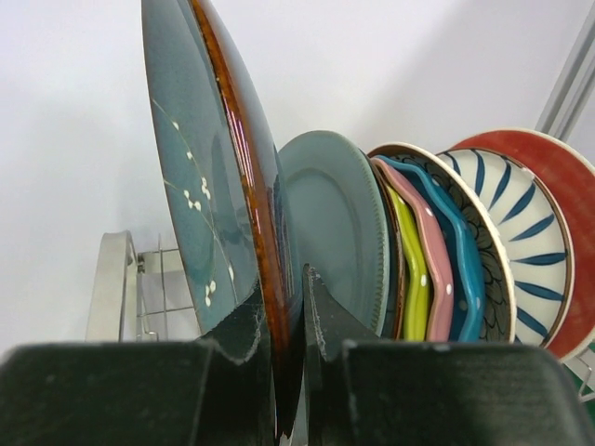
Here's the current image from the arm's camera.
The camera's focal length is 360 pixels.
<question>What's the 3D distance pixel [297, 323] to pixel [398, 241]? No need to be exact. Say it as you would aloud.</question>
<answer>Eleven centimetres</answer>
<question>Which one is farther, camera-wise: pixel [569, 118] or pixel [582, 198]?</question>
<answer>Pixel [569, 118]</answer>
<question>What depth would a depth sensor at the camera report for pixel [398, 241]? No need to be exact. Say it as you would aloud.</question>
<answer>Nineteen centimetres</answer>
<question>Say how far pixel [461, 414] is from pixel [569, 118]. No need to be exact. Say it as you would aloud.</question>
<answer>Fifty-six centimetres</answer>
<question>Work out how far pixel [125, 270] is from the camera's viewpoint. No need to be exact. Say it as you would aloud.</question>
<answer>Twenty-seven centimetres</answer>
